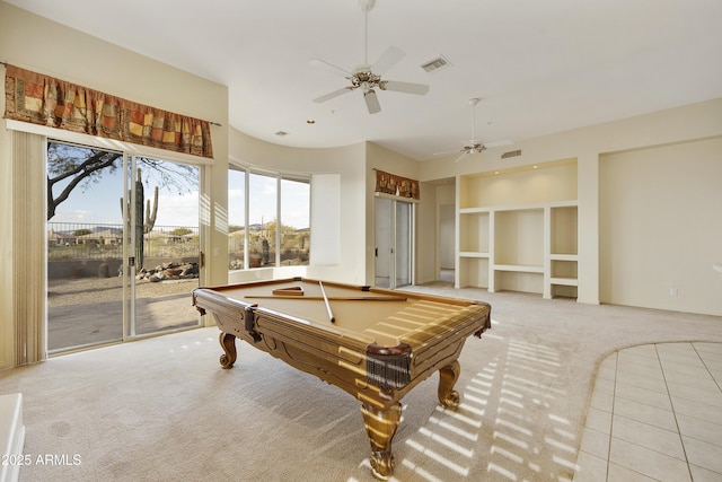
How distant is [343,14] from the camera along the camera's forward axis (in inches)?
104

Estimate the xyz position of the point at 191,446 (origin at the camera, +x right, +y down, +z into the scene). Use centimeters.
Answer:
(-93, 113, 167)

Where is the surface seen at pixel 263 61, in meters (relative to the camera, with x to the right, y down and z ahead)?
(-1.09, -2.00, 3.37)

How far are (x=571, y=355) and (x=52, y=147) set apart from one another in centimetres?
543

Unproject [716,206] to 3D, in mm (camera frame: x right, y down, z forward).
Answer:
(5243, -515, 4465)

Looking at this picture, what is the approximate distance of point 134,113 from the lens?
3225 millimetres

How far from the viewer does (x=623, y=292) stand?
17.1 ft

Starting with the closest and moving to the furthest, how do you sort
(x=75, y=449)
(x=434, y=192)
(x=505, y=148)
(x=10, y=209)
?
(x=75, y=449), (x=10, y=209), (x=505, y=148), (x=434, y=192)

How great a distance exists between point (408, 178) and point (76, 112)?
5850 mm

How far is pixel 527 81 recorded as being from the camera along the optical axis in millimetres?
3807

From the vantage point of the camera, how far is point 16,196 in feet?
8.61

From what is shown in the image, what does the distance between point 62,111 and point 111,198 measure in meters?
0.86

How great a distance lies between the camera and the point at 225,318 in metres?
2.35

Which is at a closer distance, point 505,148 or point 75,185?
point 75,185

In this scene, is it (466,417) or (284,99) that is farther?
(284,99)

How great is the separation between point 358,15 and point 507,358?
345 centimetres

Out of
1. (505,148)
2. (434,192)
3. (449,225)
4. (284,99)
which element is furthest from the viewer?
(449,225)

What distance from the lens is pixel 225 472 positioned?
1482 millimetres

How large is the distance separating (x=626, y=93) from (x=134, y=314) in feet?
22.2

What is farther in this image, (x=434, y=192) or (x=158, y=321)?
(x=434, y=192)

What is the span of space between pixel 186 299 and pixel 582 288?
6370 mm

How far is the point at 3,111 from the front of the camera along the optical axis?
8.45 feet

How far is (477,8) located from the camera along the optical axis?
259cm
